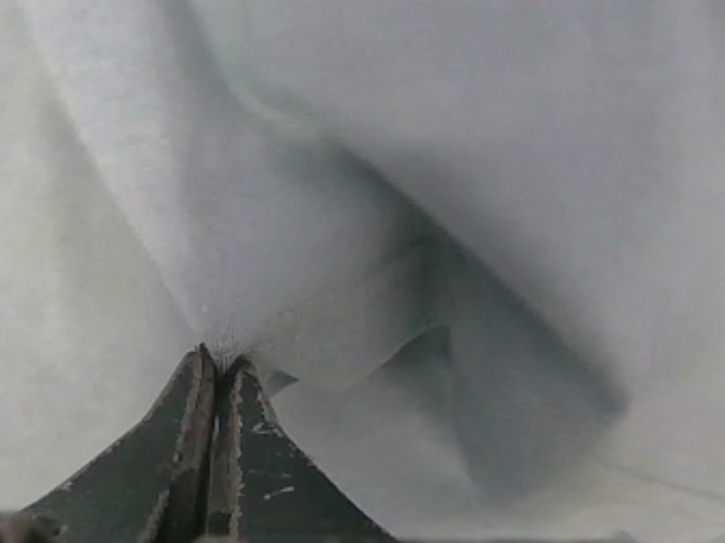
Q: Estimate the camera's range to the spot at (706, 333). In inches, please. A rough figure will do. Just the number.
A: 8
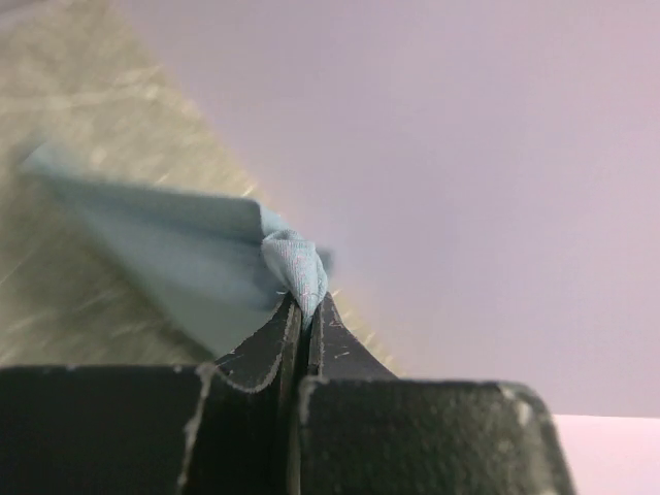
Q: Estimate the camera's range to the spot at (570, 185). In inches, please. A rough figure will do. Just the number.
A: 21
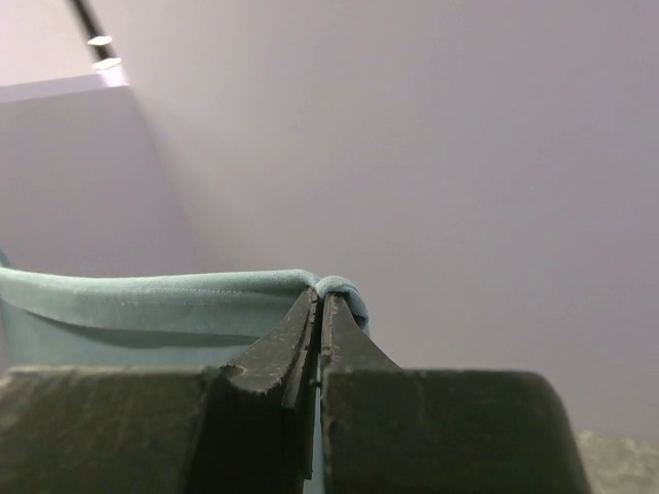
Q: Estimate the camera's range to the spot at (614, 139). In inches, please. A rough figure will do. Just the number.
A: 22
